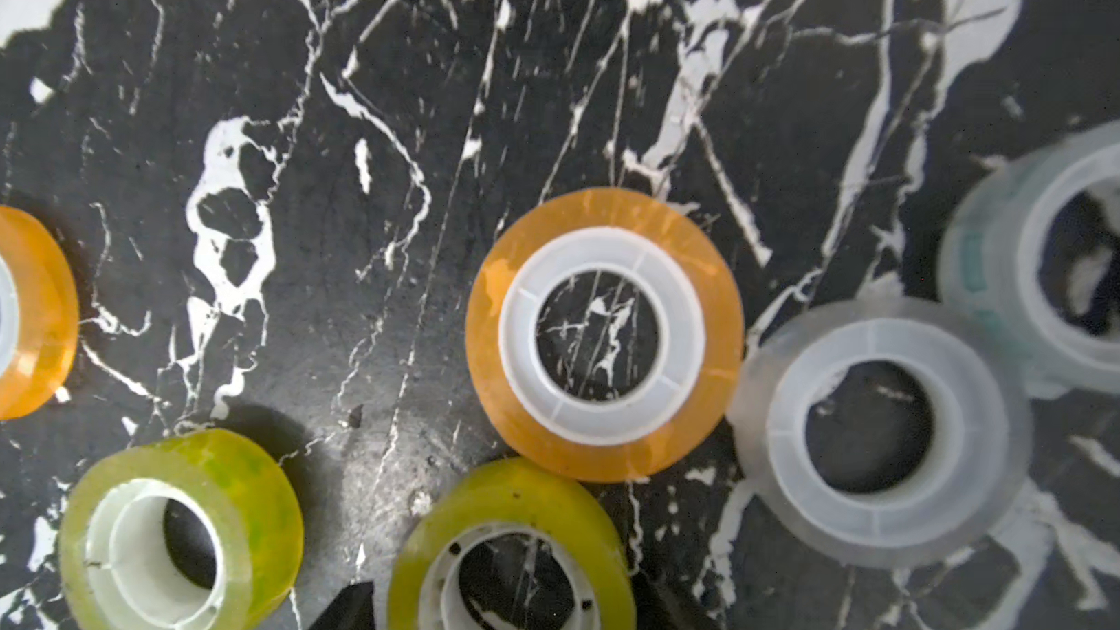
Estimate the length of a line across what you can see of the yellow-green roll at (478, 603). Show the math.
Real size ≈ 4.7 cm
Edges: (387, 603), (634, 603)
Apparent size = 634 - 387 = 247 px
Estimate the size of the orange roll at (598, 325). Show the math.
Real size ≈ 5.5 cm
Edges: (530, 212), (679, 460)
Apparent size = √((679 - 530)² + (460 - 212)²) = 289 px
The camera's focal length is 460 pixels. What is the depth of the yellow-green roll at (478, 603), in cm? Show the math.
Depth = focal length × real size / apparent size = 460 × 4.7 / 247 = 8.8 cm
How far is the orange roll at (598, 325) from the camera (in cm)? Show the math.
Depth = focal length × real size / apparent size = 460 × 5.5 / 289 = 8.8 cm
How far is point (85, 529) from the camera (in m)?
0.102
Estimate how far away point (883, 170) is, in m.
0.089
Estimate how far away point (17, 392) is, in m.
0.116
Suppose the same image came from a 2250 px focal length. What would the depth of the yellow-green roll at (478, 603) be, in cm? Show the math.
Depth = focal length × real size / apparent size = 2250 × 4.7 / 247 = 42.8 cm
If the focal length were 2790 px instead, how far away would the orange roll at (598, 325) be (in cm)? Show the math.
Depth = focal length × real size / apparent size = 2790 × 5.5 / 289 = 53.1 cm
